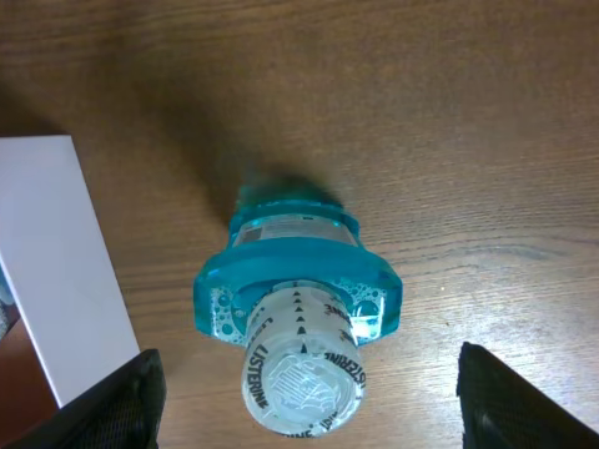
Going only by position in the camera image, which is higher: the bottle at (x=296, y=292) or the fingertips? The bottle at (x=296, y=292).
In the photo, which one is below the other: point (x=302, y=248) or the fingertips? The fingertips.
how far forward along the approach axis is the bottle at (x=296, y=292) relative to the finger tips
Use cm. 2.7 cm.
